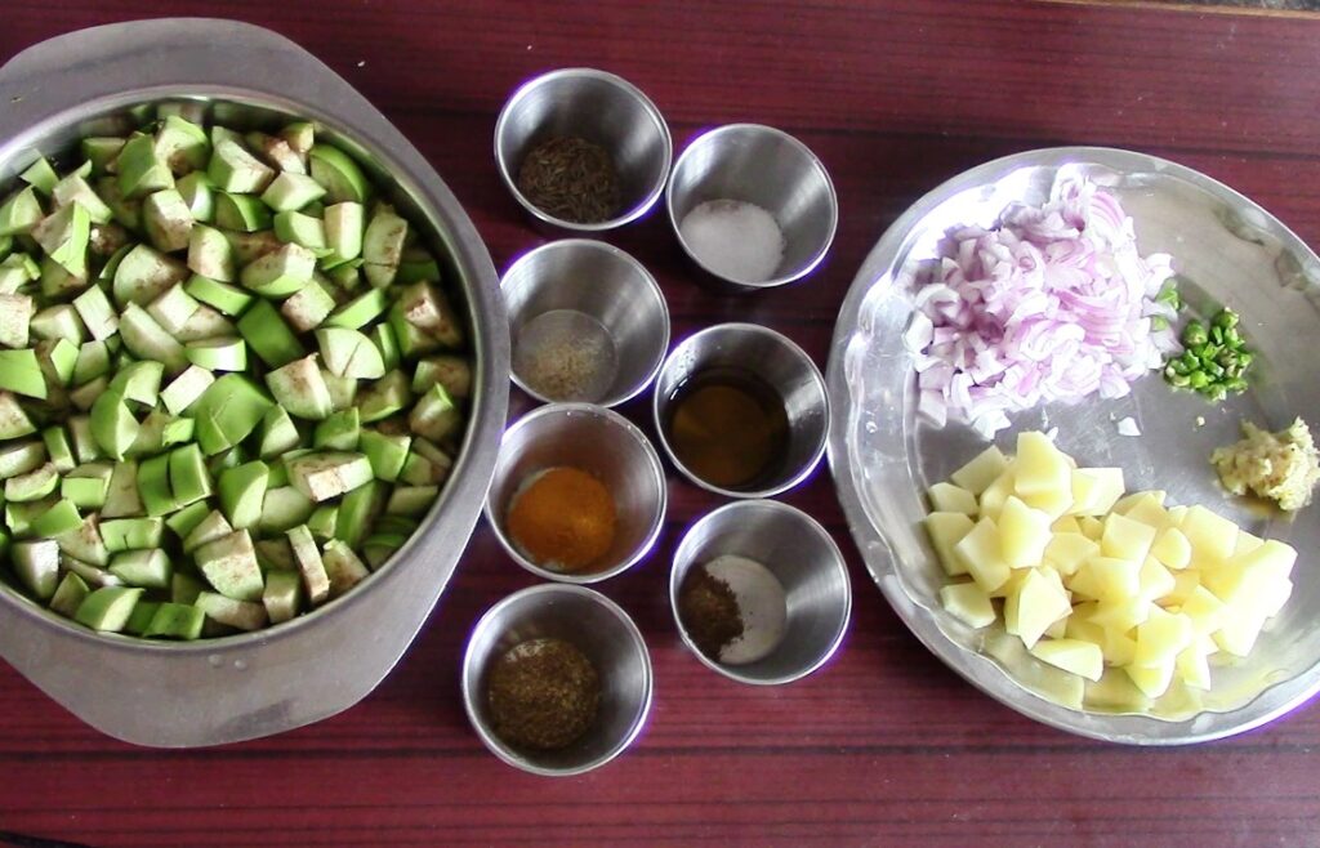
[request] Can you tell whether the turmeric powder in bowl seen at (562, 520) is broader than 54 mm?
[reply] no
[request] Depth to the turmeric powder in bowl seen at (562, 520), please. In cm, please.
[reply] 47 cm
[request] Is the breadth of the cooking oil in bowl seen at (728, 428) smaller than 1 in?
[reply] no
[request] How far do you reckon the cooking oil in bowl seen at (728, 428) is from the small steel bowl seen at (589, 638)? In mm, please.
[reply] 91 mm
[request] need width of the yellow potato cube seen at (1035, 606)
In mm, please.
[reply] 16 mm
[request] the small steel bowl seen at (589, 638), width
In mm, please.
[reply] 62 mm
